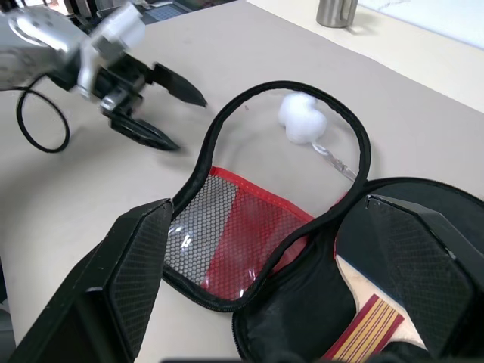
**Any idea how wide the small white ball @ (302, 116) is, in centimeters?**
Approx. 4.4 centimeters

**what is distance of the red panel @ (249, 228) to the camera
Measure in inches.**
Approx. 11.1 inches

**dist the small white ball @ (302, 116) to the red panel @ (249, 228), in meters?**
Approx. 0.148 meters

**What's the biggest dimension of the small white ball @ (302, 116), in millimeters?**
Approx. 65 millimeters

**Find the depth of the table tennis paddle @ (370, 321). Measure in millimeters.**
Approx. 227 millimeters

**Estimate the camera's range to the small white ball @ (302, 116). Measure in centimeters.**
Approx. 34.3 centimeters

